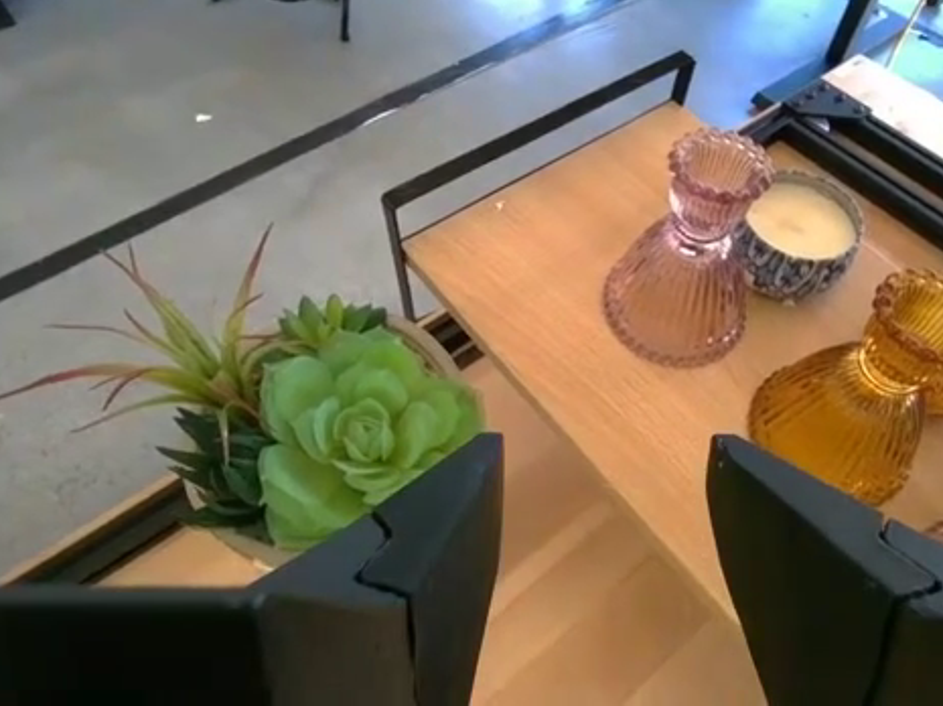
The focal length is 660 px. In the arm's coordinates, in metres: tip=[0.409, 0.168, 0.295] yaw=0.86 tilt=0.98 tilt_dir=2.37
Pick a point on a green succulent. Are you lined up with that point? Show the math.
Green succulent: pixel (368, 418)
Going straight down, the gripper lands at: (539, 654)
Offset right in the image ≈ -0.073 m
Offset up in the image ≈ 0.089 m
Image right, in the arm's axes = (cos(yaw), sin(yaw)) = (cos(0.86), sin(0.86)) = (0.652, 0.758)
Image up, in the arm's axes = (-sin(yaw), cos(yaw)) = (-0.758, 0.652)
Move = offset right × image right + offset up × image up = -0.073 × (0.652, 0.758) + 0.089 × (-0.758, 0.652) = (-0.115, 0.003) m
Target = tip + move = (0.409, 0.168) + (-0.115, 0.003) = (0.294, 0.171) m
Length of the move = √((-0.115)² + 0.003²) = 0.115 m
Lined up (within 0.02 m)? 0.115 ≥ 0.02, so no
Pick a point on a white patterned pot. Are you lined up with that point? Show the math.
White patterned pot: pixel (802, 230)
Going straight down, the gripper lands at: (539, 654)
Offset right in the image ≈ 0.120 m
Offset up in the image ≈ 0.176 m
Image right, in the arm's axes = (cos(yaw), sin(yaw)) = (cos(0.86), sin(0.86)) = (0.652, 0.758)
Image up, in the arm's axes = (-sin(yaw), cos(yaw)) = (-0.758, 0.652)
Move = offset right × image right + offset up × image up = 0.120 × (0.652, 0.758) + 0.176 × (-0.758, 0.652) = (-0.055, 0.206) m
Target = tip + move = (0.409, 0.168) + (-0.055, 0.206) = (0.354, 0.374) m
Length of the move = √((-0.055)² + 0.206²) = 0.213 m
Lined up (within 0.02 m)? 0.213 ≥ 0.02, so no
